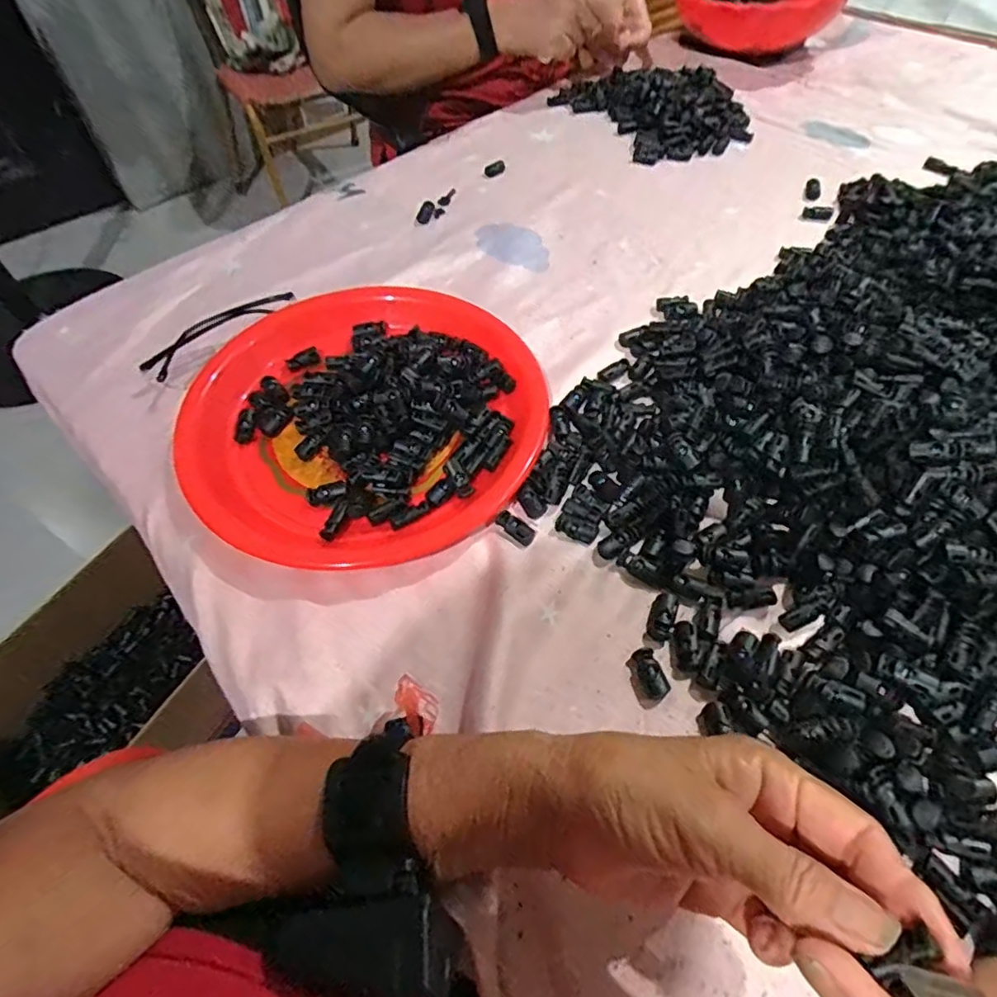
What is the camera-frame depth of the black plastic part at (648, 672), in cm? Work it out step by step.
Edges: (634, 651), (660, 702)
Actual size across the view ≈ 3.2 cm
Apparent size = √((660 - 634)² + (702 - 651)²) = 57 px
Focal length ≈ 590 px
Depth = focal length × actual size / apparent size = 590 × 3.2 / 57 = 33.1 cm
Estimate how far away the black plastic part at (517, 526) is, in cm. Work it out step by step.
Edges: (497, 515), (532, 542)
Actual size across the view ≈ 2.9 cm
Apparent size = √((532 - 497)² + (542 - 515)²) = 44 px
Depth = focal length × actual size / apparent size = 590 × 2.9 / 44 = 38.9 cm
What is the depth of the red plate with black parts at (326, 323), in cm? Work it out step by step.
Edges: (172, 434), (547, 434)
Actual size across the view ≈ 28.6 cm
Apparent size = 547 - 172 = 375 px
Depth = focal length × actual size / apparent size = 590 × 28.6 / 375 = 45.0 cm
